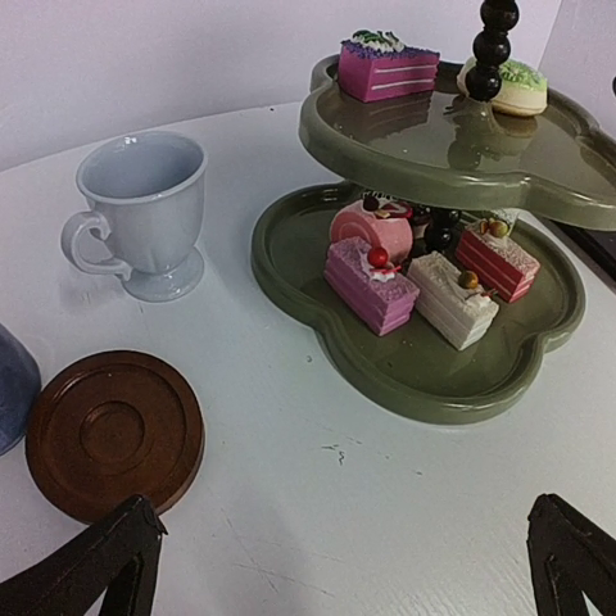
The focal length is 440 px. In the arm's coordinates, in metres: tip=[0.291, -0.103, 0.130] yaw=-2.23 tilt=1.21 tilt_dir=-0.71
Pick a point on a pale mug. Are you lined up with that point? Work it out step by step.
Pale mug: pixel (141, 182)
Going straight down, the gripper lands at: (309, 584)
Error right in the picture: about -0.139 m
Error up in the picture: about 0.225 m
Picture right, in the arm's axes = (cos(yaw), sin(yaw)) = (cos(-2.23), sin(-2.23)) = (-0.612, -0.790)
Picture up, in the arm's axes = (-sin(yaw), cos(yaw)) = (0.790, -0.612)
Move = error right * picture right + error up * picture up = -0.139 * (-0.612, -0.790) + 0.225 * (0.790, -0.612) = (0.263, -0.028) m
New position = tip + move = (0.291, -0.103) + (0.263, -0.028) = (0.554, -0.131) m
Length of the move = sqrt(0.263^2 + (-0.028)^2) = 0.264 m
Lined up (within 0.02 m)? 0.264 >= 0.02, so no
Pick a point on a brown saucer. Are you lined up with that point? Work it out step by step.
Brown saucer: pixel (116, 433)
Going straight down, the gripper lands at: (309, 584)
Error right in the picture: about -0.116 m
Error up in the picture: about 0.068 m
Picture right, in the arm's axes = (cos(yaw), sin(yaw)) = (cos(-2.23), sin(-2.23)) = (-0.612, -0.790)
Picture up, in the arm's axes = (-sin(yaw), cos(yaw)) = (0.790, -0.612)
Move = error right * picture right + error up * picture up = -0.116 * (-0.612, -0.790) + 0.068 * (0.790, -0.612) = (0.125, 0.050) m
New position = tip + move = (0.291, -0.103) + (0.125, 0.050) = (0.416, -0.053) m
Length of the move = sqrt(0.125^2 + 0.050^2) = 0.135 m
Lined up (within 0.02 m)? 0.135 >= 0.02, so no
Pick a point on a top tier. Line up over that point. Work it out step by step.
Top tier: pixel (434, 148)
Going straight down, the gripper lands at: (309, 584)
Error right in the picture: about 0.045 m
Error up in the picture: about 0.184 m
Picture right, in the arm's axes = (cos(yaw), sin(yaw)) = (cos(-2.23), sin(-2.23)) = (-0.612, -0.790)
Picture up, in the arm's axes = (-sin(yaw), cos(yaw)) = (0.790, -0.612)
Move = error right * picture right + error up * picture up = 0.045 * (-0.612, -0.790) + 0.184 * (0.790, -0.612) = (0.118, -0.148) m
New position = tip + move = (0.291, -0.103) + (0.118, -0.148) = (0.409, -0.251) m
Length of the move = sqrt(0.118^2 + (-0.148)^2) = 0.189 m
Already lined up (within 0.02 m)? 0.189 >= 0.02, so no
